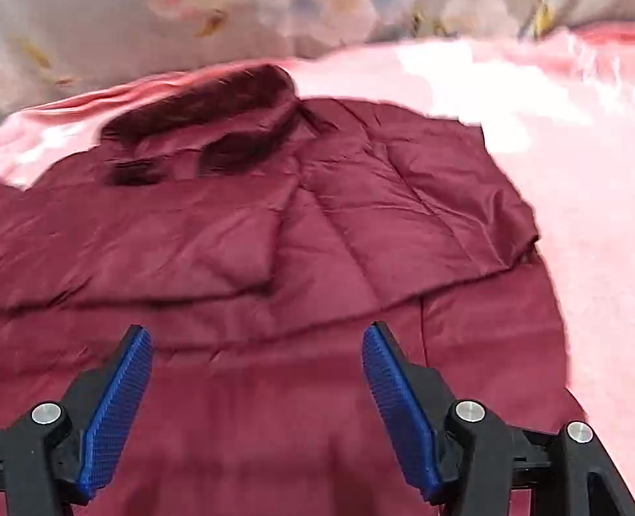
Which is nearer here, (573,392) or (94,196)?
(573,392)

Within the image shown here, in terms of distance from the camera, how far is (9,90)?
0.49 m

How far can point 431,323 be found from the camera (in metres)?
0.21

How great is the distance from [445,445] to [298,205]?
0.22 meters

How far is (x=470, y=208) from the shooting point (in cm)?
24.2

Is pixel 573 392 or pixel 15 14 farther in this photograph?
pixel 15 14

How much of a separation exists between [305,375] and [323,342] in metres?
0.02

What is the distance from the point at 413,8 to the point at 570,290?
0.47 metres

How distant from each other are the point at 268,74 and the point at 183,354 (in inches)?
10.97

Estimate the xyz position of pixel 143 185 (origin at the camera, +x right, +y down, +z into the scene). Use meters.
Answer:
(-0.165, -0.069, 0.356)

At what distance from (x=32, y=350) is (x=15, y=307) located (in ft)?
0.19

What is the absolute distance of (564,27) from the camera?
1.525 feet

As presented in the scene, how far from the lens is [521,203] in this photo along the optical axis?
23.0cm

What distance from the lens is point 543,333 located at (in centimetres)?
18.7

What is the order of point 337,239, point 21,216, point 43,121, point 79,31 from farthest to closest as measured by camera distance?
point 43,121
point 79,31
point 21,216
point 337,239

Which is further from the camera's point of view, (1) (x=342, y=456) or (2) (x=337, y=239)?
(2) (x=337, y=239)

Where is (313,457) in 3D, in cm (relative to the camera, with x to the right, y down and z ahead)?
(0.1, 8.6, 16.0)

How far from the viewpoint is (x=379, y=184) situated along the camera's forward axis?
10.58 inches

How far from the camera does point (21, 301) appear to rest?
10.00 inches

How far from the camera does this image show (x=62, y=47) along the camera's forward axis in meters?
0.45

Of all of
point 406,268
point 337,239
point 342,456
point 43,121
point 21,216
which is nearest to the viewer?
point 342,456

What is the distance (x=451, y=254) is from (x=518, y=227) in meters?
0.04

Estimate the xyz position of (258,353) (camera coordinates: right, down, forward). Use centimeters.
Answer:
(-3.0, 5.0, 20.6)
